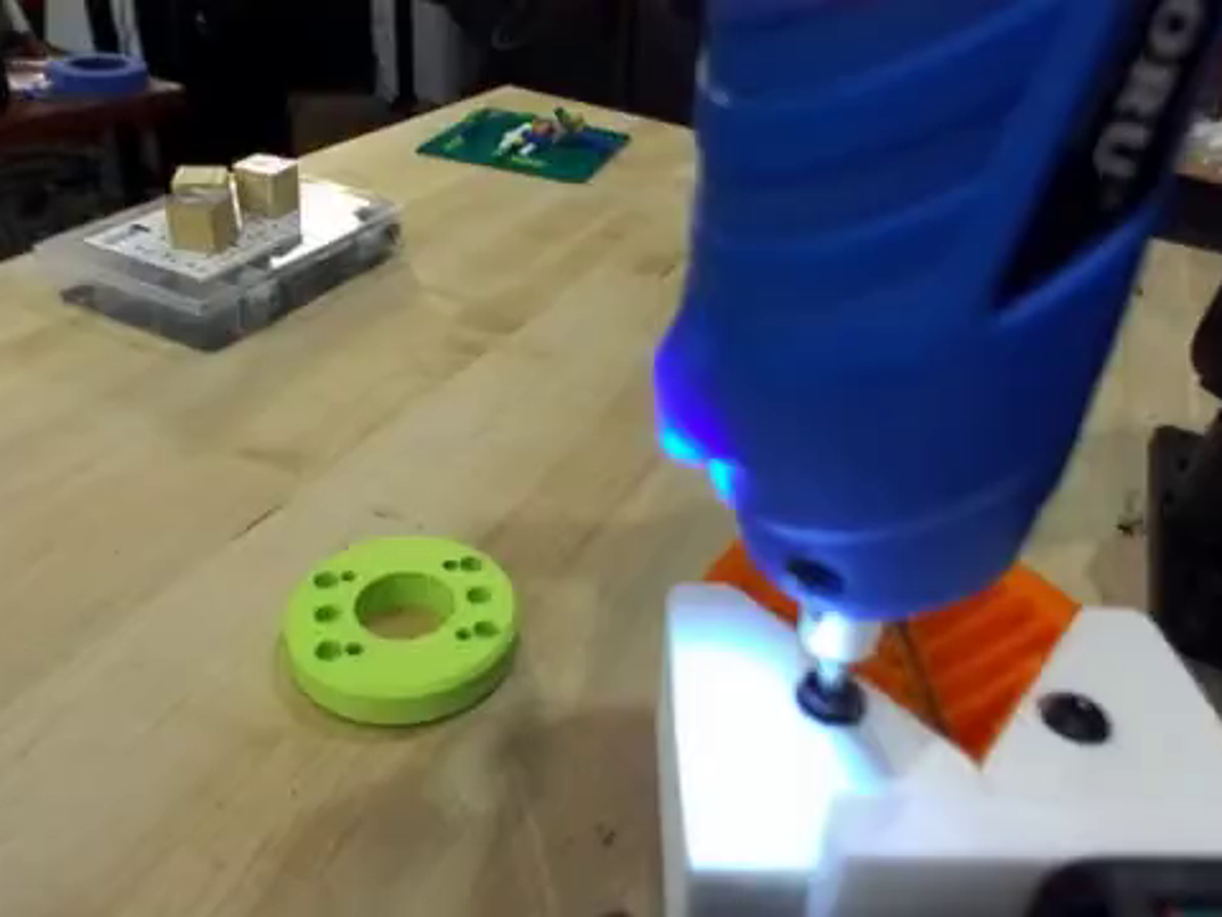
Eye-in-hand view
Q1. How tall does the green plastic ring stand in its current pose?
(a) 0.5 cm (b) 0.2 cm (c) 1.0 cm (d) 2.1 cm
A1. (d)

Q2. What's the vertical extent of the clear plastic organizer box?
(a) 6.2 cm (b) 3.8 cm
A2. (b)

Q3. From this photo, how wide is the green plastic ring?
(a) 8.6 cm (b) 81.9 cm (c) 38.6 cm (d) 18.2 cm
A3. (a)

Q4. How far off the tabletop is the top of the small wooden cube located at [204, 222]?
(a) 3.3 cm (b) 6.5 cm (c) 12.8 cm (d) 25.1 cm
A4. (b)

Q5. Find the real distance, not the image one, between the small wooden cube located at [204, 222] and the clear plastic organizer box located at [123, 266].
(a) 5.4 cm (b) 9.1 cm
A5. (a)

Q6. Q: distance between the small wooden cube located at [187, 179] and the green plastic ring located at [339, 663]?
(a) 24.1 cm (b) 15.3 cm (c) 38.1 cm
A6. (c)

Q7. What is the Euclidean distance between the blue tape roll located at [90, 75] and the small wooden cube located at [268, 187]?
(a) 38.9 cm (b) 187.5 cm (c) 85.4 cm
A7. (c)

